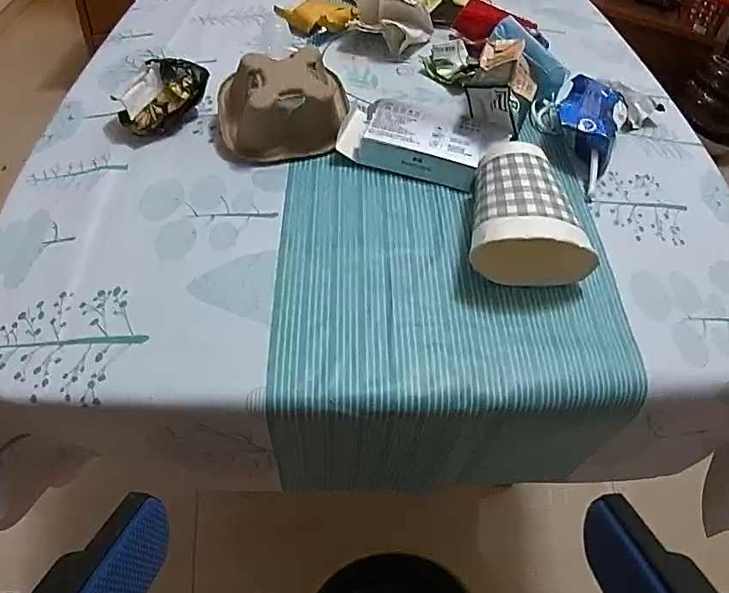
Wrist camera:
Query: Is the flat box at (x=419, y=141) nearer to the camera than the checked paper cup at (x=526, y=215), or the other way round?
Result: the checked paper cup
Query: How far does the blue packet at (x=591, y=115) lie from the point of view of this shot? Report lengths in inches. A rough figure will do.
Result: 15 in
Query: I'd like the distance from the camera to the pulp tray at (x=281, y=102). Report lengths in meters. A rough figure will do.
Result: 0.35 m
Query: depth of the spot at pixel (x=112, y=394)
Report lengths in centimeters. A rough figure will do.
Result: 25 cm
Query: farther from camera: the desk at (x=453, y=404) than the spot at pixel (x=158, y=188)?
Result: no
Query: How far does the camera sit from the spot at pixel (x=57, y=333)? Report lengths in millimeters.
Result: 274 mm
